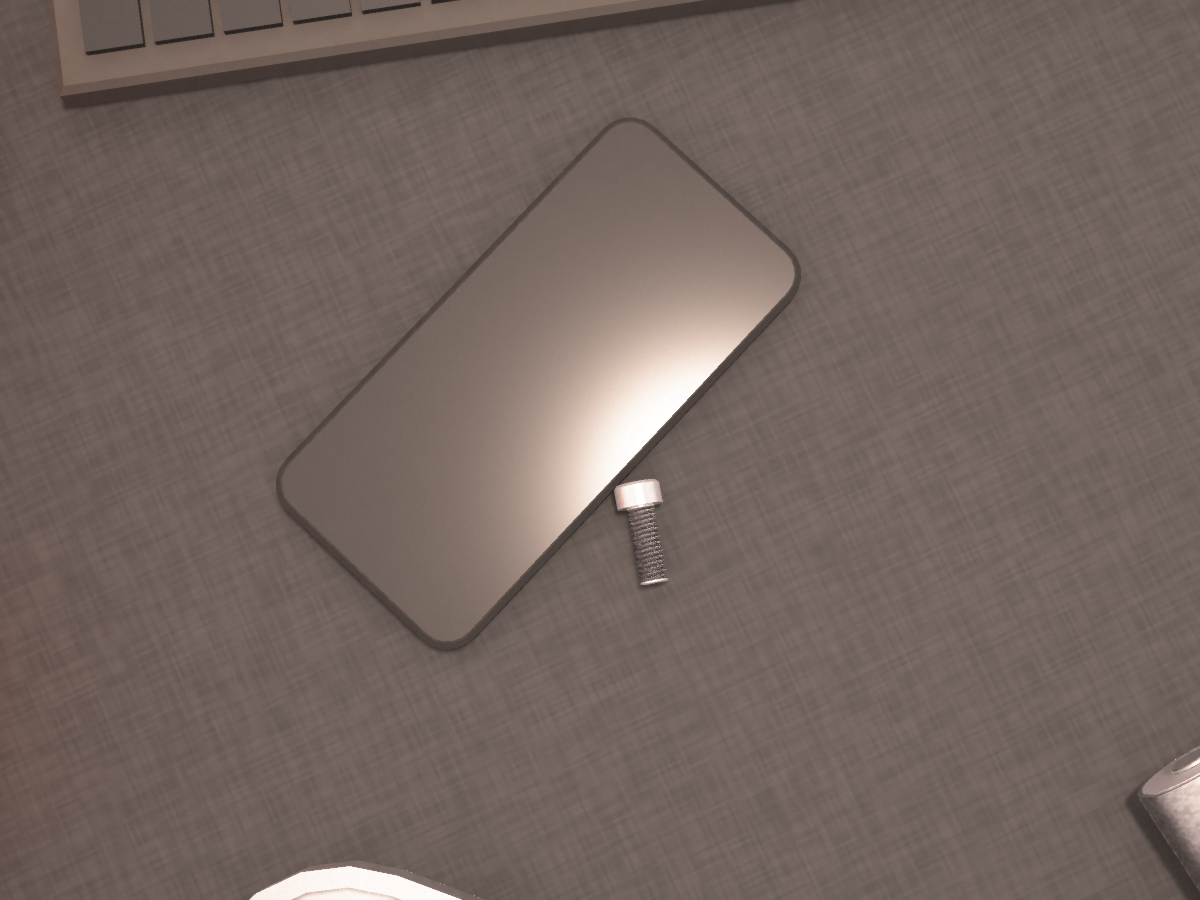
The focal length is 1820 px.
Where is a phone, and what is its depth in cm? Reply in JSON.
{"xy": [538, 382], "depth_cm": 49.2}
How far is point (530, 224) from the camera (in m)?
0.50
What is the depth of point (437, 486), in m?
0.49
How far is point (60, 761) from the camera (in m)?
0.49
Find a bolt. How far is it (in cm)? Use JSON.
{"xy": [643, 525], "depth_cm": 48.6}
